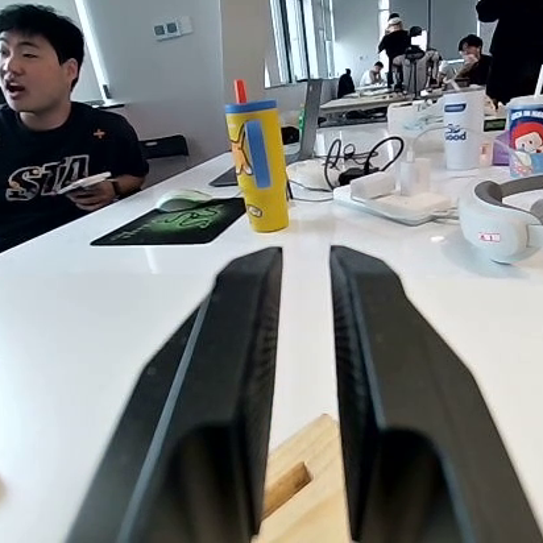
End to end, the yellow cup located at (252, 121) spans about 0.201 meters.
